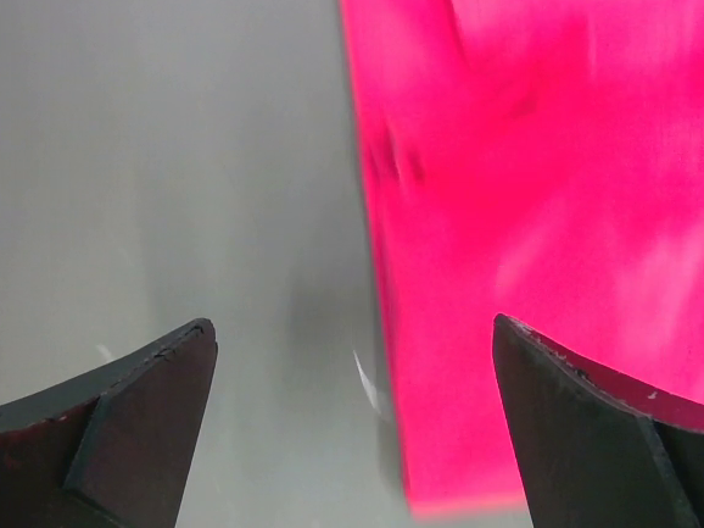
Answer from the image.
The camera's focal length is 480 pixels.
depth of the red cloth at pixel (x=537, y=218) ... 219 millimeters
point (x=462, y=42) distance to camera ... 219 millimeters
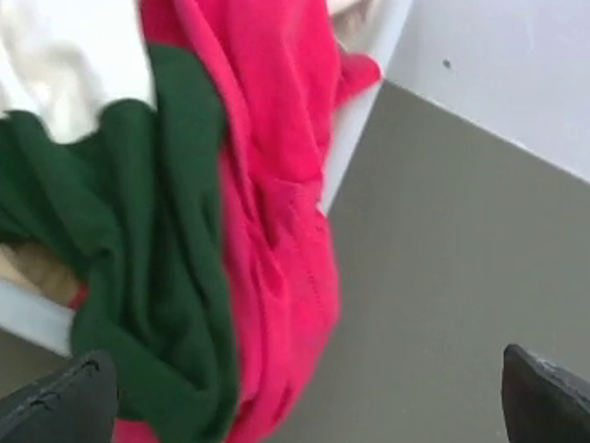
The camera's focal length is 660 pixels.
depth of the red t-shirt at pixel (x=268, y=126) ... 293 millimeters
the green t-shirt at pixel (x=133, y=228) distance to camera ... 239 millimeters
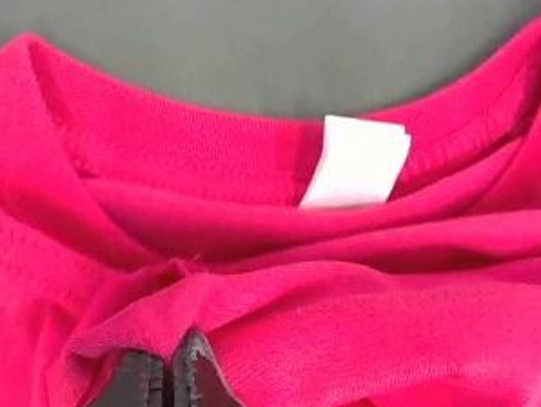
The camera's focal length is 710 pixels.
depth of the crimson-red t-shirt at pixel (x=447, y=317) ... 162 millimeters
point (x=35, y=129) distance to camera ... 170 millimeters
